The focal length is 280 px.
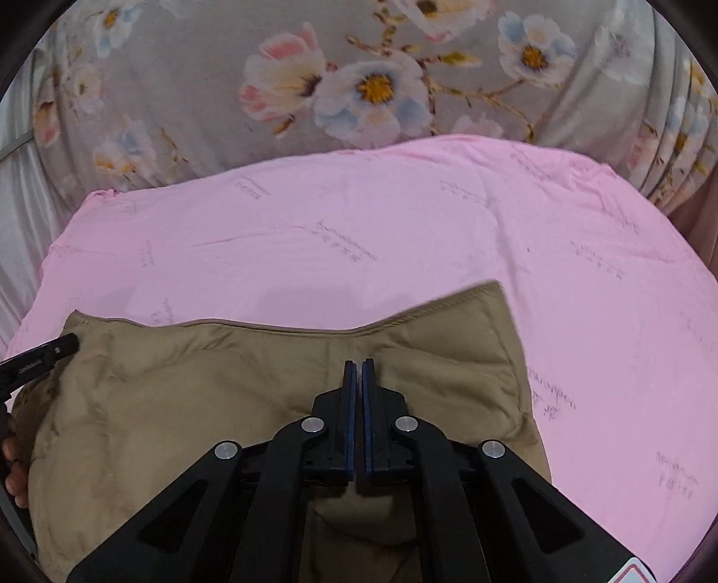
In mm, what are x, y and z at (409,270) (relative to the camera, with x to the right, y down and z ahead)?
(48, -30, 275)

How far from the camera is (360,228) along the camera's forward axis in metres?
0.332

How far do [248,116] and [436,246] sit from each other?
1.489ft

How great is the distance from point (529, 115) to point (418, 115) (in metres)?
0.229

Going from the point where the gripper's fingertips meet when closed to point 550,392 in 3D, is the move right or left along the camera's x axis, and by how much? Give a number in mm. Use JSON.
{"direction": "right", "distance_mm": 142}

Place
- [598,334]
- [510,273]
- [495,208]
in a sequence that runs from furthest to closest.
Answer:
[495,208] → [510,273] → [598,334]

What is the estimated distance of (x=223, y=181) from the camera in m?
0.467

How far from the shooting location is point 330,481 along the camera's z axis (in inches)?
2.53

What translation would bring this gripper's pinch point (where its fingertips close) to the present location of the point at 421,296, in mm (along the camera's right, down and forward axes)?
(54, -40, 120)

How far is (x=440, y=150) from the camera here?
456mm

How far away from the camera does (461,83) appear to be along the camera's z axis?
1.195 ft

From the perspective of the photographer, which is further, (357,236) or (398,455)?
(357,236)

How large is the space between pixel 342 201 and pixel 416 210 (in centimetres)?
10.5

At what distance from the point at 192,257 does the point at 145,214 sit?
0.905ft

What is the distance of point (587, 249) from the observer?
27.7 cm

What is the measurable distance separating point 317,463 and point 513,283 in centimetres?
25.0

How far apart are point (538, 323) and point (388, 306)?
0.452 ft

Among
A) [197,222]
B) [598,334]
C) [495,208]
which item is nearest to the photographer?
[598,334]

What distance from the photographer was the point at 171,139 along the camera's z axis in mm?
442

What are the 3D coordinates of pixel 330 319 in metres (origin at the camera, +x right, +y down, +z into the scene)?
(-0.027, 0.016, 0.241)

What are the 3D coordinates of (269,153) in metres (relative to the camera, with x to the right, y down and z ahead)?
(-0.197, -0.315, 0.511)

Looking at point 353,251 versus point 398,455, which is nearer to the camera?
point 398,455

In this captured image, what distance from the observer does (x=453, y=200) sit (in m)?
0.362

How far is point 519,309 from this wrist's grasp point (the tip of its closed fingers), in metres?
0.173

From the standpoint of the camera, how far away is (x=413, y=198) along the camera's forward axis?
0.371 metres

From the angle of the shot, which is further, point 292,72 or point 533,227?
point 292,72

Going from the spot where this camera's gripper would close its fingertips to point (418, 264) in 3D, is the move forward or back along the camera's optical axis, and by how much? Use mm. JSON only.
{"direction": "forward", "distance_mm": 152}
